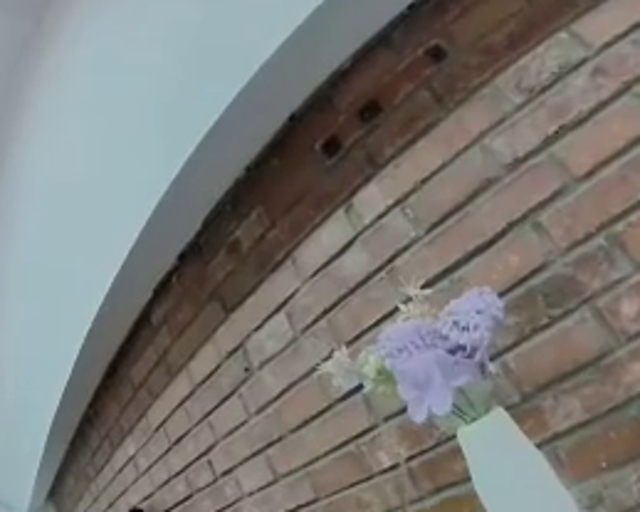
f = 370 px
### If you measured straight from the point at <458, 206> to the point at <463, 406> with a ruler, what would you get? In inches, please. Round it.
Somewhere around 10 in.

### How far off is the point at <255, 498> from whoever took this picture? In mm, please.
It's about 613 mm away.

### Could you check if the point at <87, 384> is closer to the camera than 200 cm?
Yes

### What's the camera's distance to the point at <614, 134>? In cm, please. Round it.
Close to 34 cm.

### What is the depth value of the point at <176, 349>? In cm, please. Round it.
Close to 78 cm.

